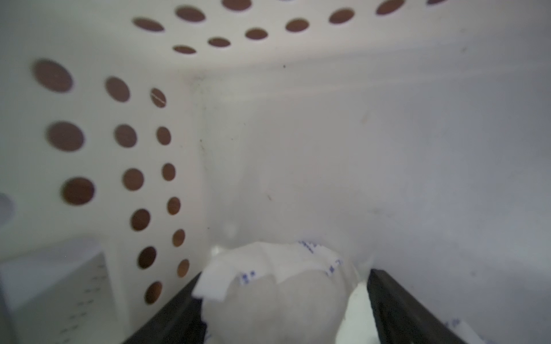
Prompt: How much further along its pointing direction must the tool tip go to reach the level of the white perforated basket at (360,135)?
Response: I'd say 0.026 m.

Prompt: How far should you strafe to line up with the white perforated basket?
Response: For the white perforated basket: 0.031 m right.

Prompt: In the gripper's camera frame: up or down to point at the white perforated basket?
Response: Should be up.

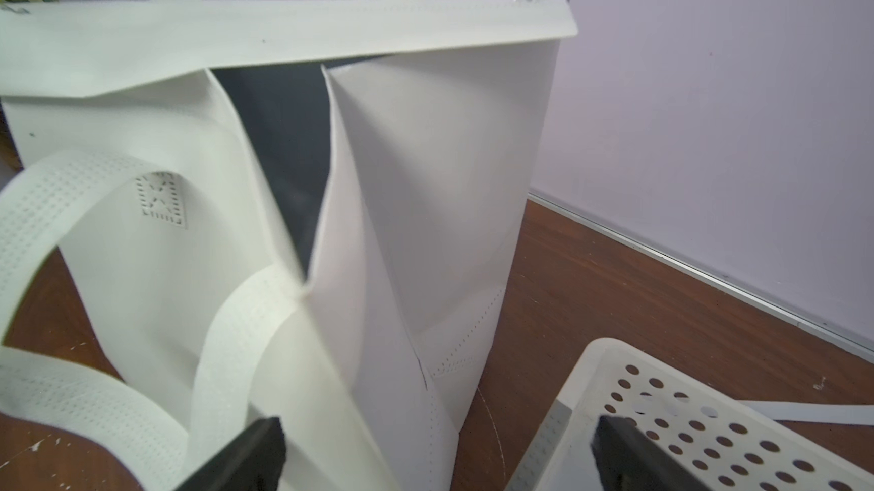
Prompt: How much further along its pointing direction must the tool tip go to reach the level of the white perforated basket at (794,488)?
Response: I'd say 0.061 m.

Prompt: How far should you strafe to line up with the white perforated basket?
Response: For the white perforated basket: 0.221 m right.

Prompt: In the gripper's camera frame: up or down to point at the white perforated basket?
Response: Should be down.

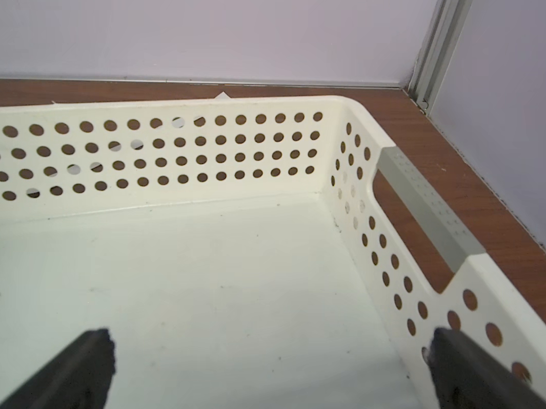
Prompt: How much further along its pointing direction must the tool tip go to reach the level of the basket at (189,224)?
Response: I'd say 0.155 m.

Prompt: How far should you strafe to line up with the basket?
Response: For the basket: 0.055 m left.

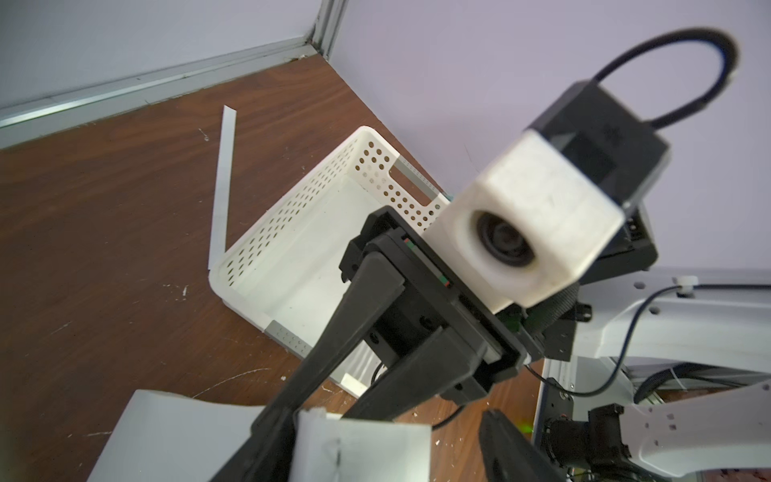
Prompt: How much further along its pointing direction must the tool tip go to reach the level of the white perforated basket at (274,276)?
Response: I'd say 0.219 m.

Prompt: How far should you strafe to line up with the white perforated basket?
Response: For the white perforated basket: 0.134 m left.

